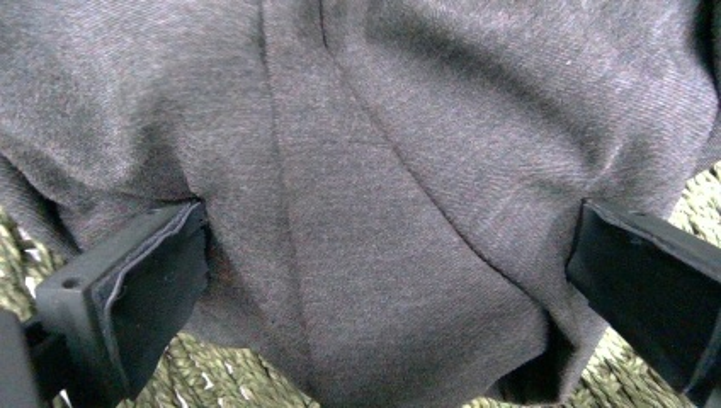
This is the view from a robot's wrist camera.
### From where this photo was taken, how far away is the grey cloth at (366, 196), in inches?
In this image, the depth of the grey cloth at (366, 196) is roughly 3.3 inches.

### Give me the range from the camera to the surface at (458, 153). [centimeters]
From where the picture was taken, the surface at (458, 153) is about 8.4 centimeters away.

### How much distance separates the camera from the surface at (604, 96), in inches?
In this image, the depth of the surface at (604, 96) is roughly 3.2 inches.

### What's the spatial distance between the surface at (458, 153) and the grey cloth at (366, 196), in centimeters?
Taking depth into account, the surface at (458, 153) and the grey cloth at (366, 196) are 2.3 centimeters apart.

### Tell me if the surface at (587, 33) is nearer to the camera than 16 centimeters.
yes

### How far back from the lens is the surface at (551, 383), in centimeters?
Looking through the camera, the surface at (551, 383) is about 10.3 centimeters away.

